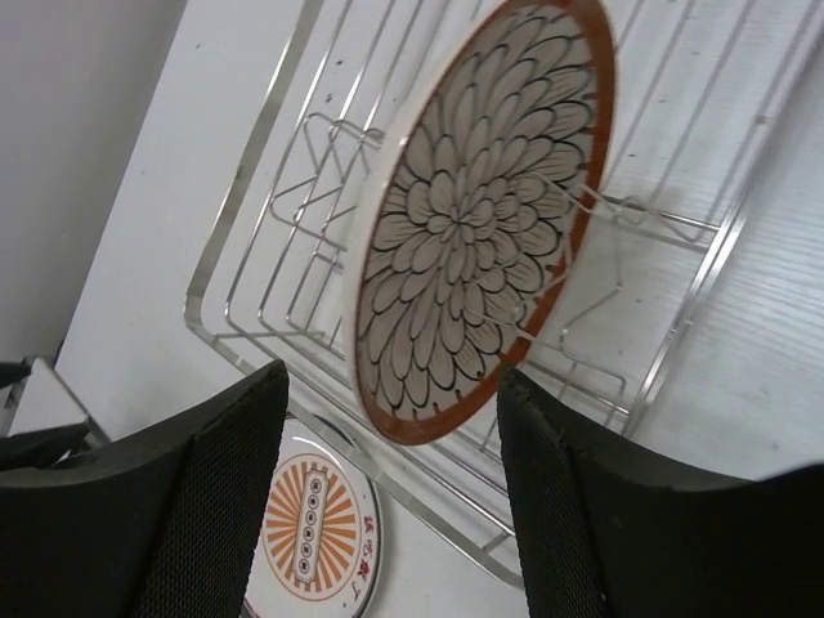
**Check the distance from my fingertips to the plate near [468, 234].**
10.5 centimeters

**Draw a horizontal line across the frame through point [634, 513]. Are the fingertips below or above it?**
above

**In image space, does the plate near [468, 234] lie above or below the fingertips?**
above

